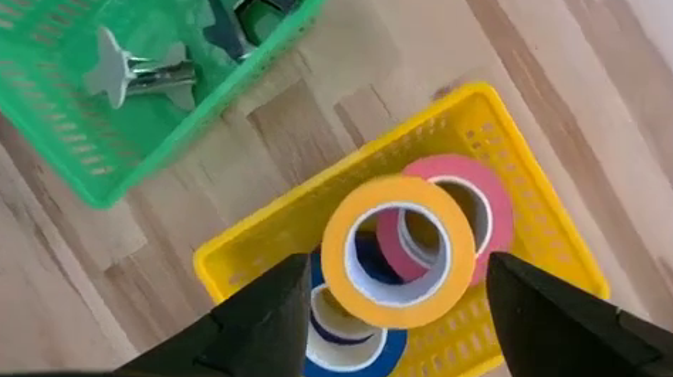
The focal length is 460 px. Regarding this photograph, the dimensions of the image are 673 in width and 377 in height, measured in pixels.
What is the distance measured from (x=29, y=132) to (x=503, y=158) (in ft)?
0.700

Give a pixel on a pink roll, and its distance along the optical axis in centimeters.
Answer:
(482, 206), 20.0 centimeters

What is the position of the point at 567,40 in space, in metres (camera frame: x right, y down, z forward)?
(0.123, -0.079, 0.238)

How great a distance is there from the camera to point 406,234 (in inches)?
8.45

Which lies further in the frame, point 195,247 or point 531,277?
point 195,247

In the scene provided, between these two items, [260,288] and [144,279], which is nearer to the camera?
[260,288]

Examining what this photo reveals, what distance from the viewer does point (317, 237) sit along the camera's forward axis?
0.845 feet

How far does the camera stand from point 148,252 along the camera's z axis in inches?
10.75

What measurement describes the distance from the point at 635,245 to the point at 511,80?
11.4 cm

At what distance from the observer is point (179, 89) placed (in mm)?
255

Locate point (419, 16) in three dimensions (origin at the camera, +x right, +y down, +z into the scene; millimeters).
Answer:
(45, -92, 245)

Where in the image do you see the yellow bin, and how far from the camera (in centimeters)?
(545,240), 21.4 centimeters

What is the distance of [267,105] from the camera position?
0.258 meters

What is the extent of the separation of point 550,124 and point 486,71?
45 millimetres

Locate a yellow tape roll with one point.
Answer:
(396, 251)

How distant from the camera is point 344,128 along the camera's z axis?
254 mm

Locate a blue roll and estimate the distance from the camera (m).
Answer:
(351, 340), 0.233 m

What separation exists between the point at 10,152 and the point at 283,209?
0.599 ft

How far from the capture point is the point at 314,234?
10.14 inches

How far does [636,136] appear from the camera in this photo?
0.237m

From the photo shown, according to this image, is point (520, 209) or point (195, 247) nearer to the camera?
point (520, 209)
